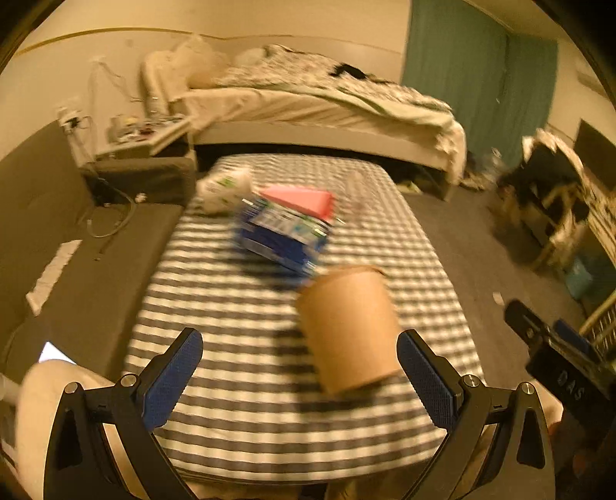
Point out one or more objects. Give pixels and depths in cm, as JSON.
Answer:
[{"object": "bed", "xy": [308, 104], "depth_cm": 112.1}, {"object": "white bag", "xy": [223, 189], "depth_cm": 30.9}, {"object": "blue packet", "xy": [283, 239], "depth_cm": 24.0}, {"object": "pink box", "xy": [302, 200], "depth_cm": 28.9}, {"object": "brown paper cup", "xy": [349, 329], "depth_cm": 15.8}, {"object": "grey-and-white striped table", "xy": [239, 404], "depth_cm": 17.5}]

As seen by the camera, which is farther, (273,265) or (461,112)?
(461,112)

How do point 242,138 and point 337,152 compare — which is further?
point 337,152

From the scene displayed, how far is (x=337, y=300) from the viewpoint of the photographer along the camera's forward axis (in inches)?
6.60

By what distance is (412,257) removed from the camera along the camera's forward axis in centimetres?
31.4

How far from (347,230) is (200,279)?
0.702 feet

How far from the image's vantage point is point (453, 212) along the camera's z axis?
1426 millimetres

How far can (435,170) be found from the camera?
155.5cm

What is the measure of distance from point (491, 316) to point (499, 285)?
0.28m

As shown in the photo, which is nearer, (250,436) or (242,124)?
(250,436)

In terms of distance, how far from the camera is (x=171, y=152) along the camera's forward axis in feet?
3.55

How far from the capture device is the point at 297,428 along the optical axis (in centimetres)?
16.4

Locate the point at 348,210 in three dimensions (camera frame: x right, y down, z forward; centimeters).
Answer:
(8.1, -8.9, 37.8)

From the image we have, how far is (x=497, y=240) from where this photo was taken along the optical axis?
128.2 centimetres

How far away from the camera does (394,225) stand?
1.187ft

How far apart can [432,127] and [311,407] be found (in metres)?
1.58

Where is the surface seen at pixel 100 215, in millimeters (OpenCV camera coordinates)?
(-753, -187, 650)

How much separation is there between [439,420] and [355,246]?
0.27 meters
